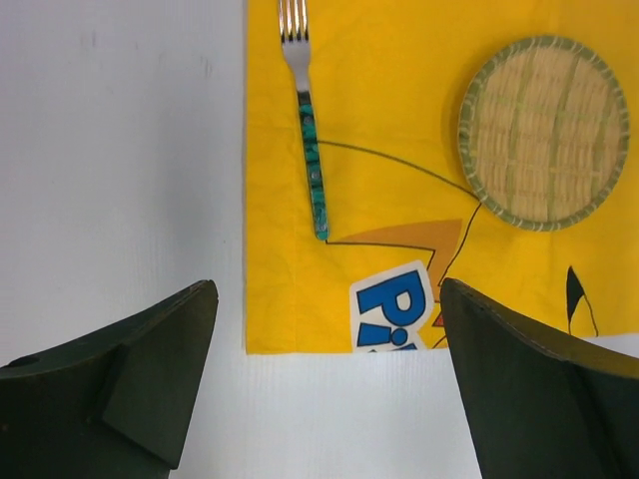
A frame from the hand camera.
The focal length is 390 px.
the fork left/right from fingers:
Left by 2.9 centimetres.
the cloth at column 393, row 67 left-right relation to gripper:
Right.
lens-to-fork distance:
32.6 centimetres.
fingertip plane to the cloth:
26.1 centimetres.
